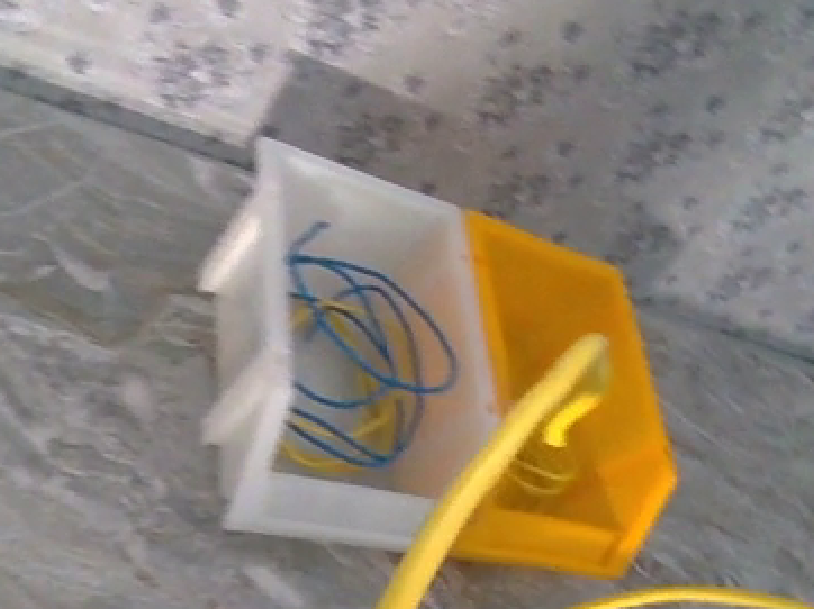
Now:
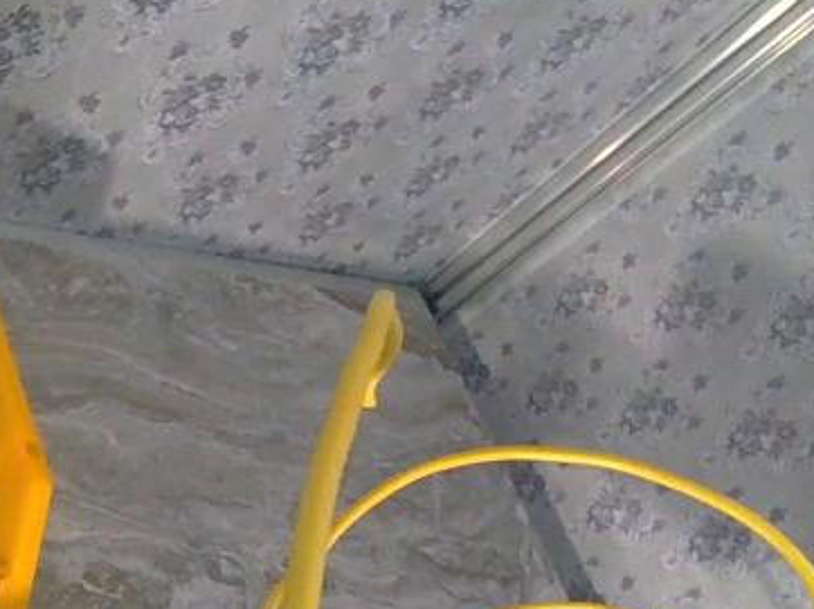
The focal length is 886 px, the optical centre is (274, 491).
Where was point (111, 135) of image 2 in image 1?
[691, 227]
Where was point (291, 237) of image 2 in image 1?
[790, 325]
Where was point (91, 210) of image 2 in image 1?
[645, 281]
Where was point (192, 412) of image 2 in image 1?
[709, 455]
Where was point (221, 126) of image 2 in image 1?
[781, 229]
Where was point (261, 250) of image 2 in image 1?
[761, 333]
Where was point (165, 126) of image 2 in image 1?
[736, 225]
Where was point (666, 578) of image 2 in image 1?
out of view
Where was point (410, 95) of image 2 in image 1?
out of view
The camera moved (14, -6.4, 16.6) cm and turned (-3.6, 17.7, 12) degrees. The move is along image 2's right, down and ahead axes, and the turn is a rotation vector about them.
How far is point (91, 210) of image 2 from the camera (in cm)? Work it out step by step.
Match in image 1: (645, 281)
Lens distortion: small
Without the rotation = (645, 281) rotated by (3.6, -17.7, -12) degrees = (304, 196)
Disparity in x = 304 − 91 = 213 px
Pixels from centre = 304 − 274 = 30 px
Depth = (focal length × move right − pixels from centre × move ahead) / disparity = (886 × 14 − 30 × 16.6) / 213 = (12404 − 498) / 213 = 11906 / 213 = 55.9 cm
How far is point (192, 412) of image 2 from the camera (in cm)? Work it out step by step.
Match in image 1: (709, 455)
Lens distortion: small
Without the rotation = (709, 455) rotated by (3.6, -17.7, -12) degrees = (389, 350)
Disparity in x = 389 − 192 = 197 px
Pixels from centre = 389 − 274 = 115 px
Depth = (focal length × move right − pixels from centre × move ahead) / disparity = (886 × 14 − 115 × 16.6) / 197 = (12404 − 1909) / 197 = 10495 / 197 = 53.3 cm
